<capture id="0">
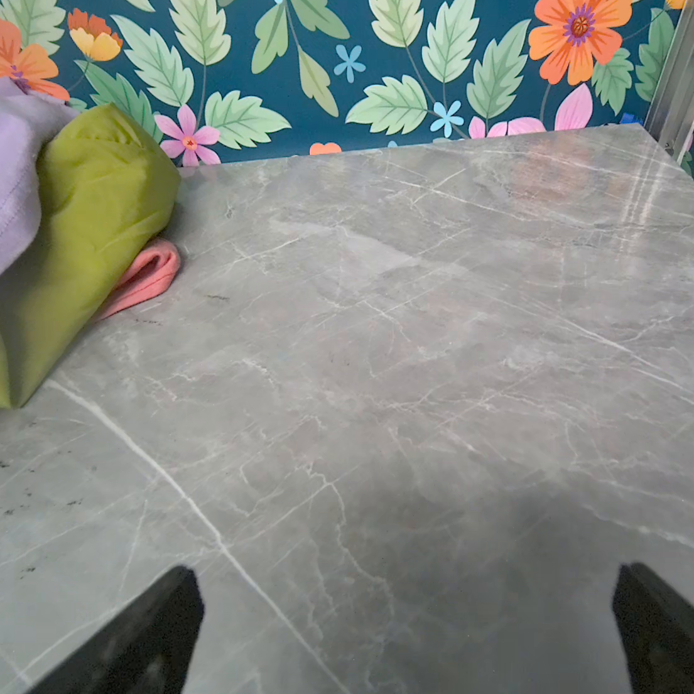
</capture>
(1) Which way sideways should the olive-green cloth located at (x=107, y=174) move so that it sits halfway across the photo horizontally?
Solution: Right
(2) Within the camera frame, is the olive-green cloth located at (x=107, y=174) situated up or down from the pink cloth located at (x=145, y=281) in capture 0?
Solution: Up
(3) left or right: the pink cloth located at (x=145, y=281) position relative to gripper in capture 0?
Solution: Left
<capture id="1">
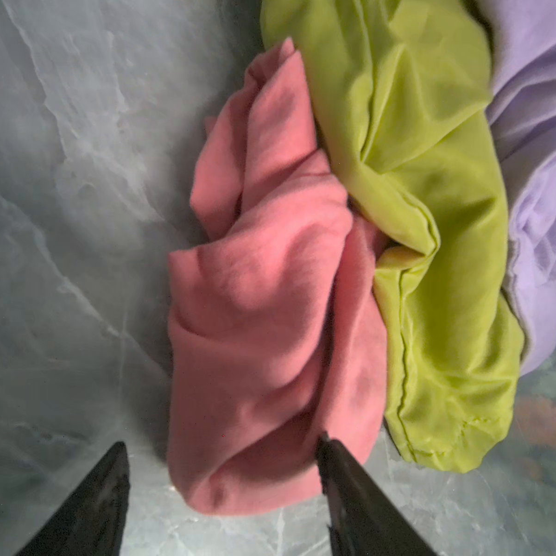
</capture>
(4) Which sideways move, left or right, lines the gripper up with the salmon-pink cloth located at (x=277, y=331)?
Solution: Right
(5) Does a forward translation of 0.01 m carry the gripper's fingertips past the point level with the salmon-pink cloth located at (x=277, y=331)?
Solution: No
